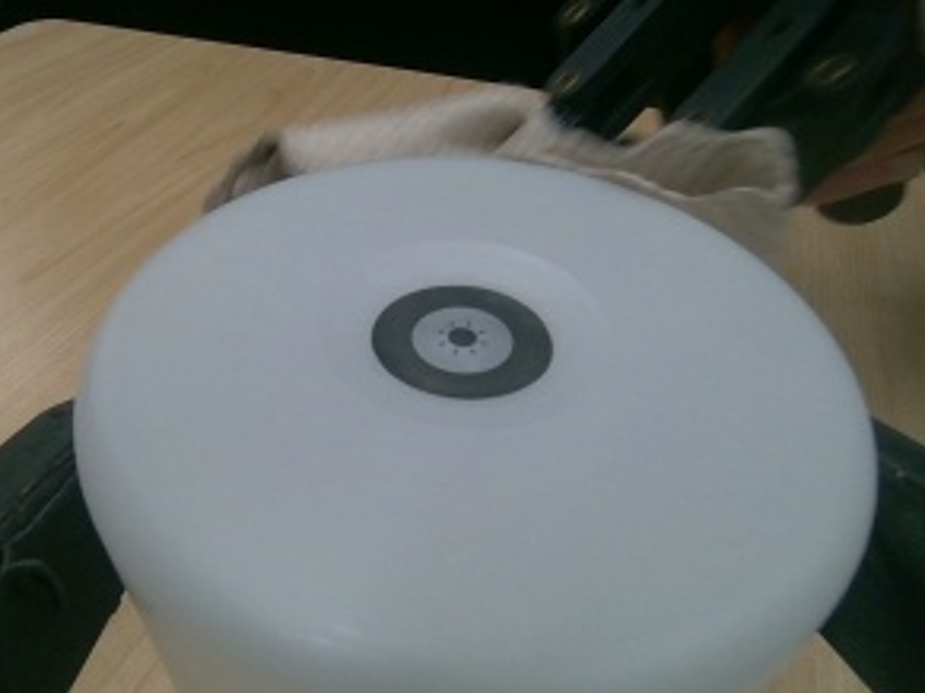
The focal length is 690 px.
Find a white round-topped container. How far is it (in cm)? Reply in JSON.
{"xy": [475, 430], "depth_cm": 6.1}
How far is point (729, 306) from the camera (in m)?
0.073
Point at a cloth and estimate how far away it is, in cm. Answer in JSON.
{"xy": [719, 173], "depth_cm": 12.6}
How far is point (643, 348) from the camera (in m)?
0.069
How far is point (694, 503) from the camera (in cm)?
5.7
